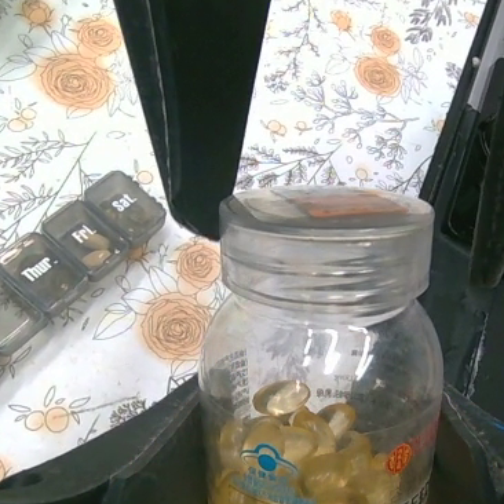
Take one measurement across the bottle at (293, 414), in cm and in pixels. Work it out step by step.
True size ≈ 4.6 cm
Opposite edges: (204, 414), (438, 414)
Size in pixels = 438 − 204 = 234 px
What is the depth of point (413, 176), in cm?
40.1
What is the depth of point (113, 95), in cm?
34.1
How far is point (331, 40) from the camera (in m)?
0.419
